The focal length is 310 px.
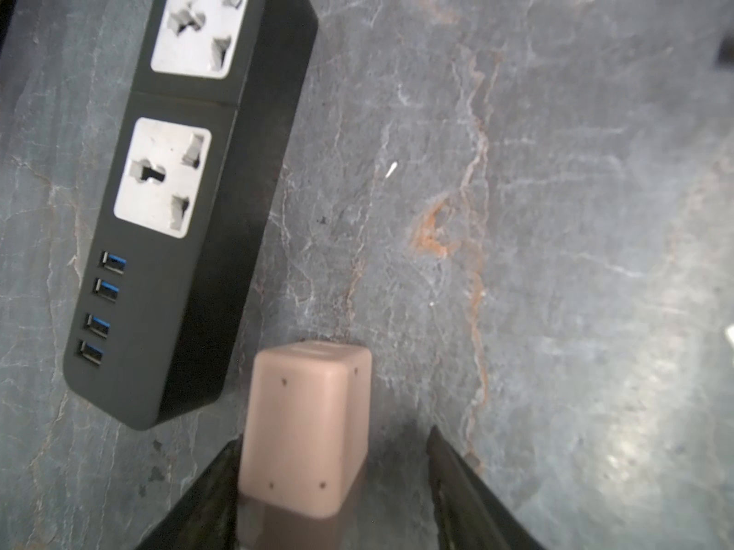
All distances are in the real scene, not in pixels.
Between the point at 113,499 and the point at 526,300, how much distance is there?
0.625ft

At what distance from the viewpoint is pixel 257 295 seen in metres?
0.120

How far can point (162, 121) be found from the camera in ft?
0.323

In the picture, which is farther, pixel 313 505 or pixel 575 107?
pixel 575 107

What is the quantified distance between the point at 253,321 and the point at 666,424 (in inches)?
5.16

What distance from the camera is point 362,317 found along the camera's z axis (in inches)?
4.37

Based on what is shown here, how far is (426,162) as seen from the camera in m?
0.110

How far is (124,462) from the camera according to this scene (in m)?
0.129

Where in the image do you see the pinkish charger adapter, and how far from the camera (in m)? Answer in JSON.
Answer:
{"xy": [308, 429], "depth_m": 0.071}

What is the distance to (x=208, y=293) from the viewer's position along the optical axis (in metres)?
0.100

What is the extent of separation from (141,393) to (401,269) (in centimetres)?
9.5

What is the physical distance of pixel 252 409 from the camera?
7.4cm

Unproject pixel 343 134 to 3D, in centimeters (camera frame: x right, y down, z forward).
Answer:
(-0.9, -5.0, 11.7)

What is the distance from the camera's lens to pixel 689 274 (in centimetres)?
9.3

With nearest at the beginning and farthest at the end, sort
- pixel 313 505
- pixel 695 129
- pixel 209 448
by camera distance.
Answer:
pixel 313 505, pixel 695 129, pixel 209 448

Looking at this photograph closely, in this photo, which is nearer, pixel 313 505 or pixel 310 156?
pixel 313 505

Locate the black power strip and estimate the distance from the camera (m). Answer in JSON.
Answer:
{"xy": [184, 239], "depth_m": 0.094}

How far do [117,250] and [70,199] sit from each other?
8.9 cm

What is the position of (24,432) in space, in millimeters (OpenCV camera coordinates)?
(-182, 78, 144)
